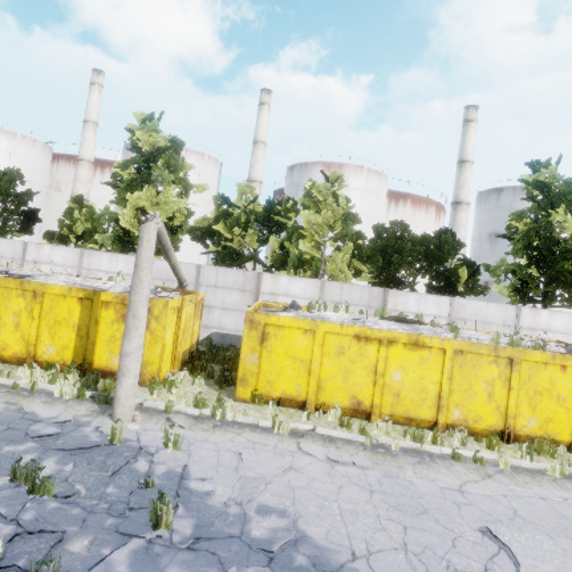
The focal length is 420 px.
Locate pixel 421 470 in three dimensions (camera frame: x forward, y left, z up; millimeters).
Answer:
(9818, -2936, -3989)

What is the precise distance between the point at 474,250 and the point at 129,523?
56.0 m

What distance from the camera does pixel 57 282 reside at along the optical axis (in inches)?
544

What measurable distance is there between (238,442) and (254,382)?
284 centimetres

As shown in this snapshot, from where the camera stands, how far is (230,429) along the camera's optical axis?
34.4 feet

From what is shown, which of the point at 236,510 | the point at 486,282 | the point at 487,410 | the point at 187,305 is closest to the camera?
the point at 236,510

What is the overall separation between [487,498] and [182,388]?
7.66m

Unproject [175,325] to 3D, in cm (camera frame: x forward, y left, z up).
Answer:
(1382, 361, -126)

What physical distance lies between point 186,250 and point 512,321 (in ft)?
129

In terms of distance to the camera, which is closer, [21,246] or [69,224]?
[21,246]

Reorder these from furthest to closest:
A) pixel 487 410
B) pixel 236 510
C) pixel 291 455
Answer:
pixel 487 410
pixel 291 455
pixel 236 510

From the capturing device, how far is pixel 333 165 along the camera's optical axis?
48769 mm

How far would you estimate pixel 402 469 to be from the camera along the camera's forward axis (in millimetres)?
9738

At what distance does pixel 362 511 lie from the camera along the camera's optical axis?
7756mm

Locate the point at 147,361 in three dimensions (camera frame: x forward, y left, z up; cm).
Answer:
(1260, 410, -220)

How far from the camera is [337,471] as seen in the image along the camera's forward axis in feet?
29.9

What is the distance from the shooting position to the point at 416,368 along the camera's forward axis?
12.5 meters

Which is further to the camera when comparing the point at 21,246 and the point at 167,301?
the point at 21,246

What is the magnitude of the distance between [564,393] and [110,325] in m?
13.0

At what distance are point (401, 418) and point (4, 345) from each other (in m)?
12.0

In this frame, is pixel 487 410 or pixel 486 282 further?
pixel 486 282

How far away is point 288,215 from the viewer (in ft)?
79.6

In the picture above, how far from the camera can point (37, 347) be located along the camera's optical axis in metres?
12.7
